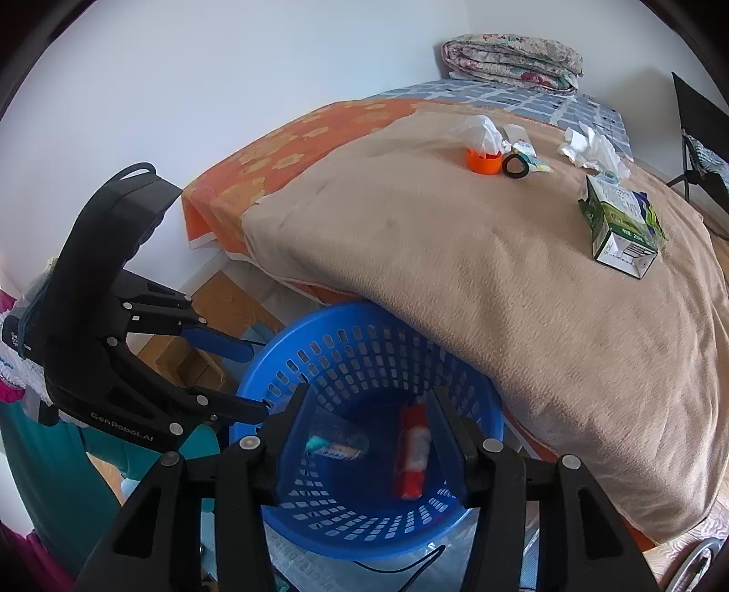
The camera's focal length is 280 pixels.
Q1. Give me the range from the camera to the spot at (595,208). Use centimeters. Number only.
A1. 19.3

Q2. Give me the range from the camera to the spot at (408,267). Use centimeters. Number only.
A2. 23.5

Q3. Give me the range from the camera to the spot at (362,322). Use centimeters. Number only.
A3. 31.7

Q4. Give me the range from the camera to the spot at (471,222). Use centimeters. Number only.
A4. 24.8

Q5. Give me the range from the camera to the spot at (217,308). Use centimeters. Number only.
A5. 74.1

